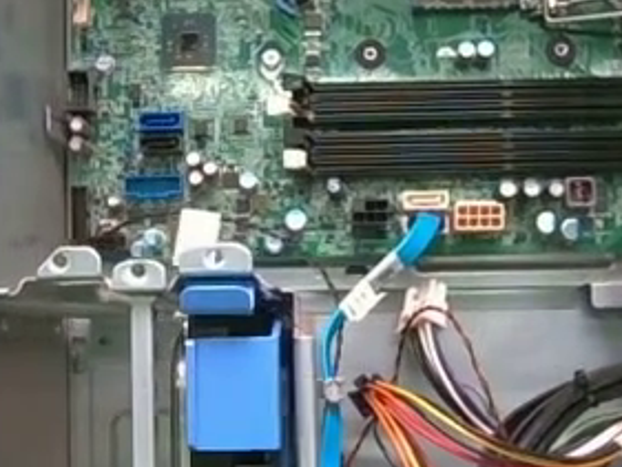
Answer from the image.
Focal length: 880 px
i need the depth for pixel (514, 231)
a) 0.341 m b) 0.209 m
a
i need the depth for pixel (200, 233)
a) 0.166 m b) 0.521 m c) 0.294 m d) 0.093 m
c
i need the depth for pixel (85, 253)
a) 0.117 m b) 0.202 m
b
i need the depth for pixel (295, 264)
a) 0.749 m b) 0.345 m c) 0.159 m
b
i need the depth for pixel (417, 379)
a) 0.342 m b) 0.695 m c) 0.168 m d) 1.415 m
a
i need the depth for pixel (187, 277)
a) 0.029 m b) 0.056 m c) 0.203 m d) 0.107 m
c
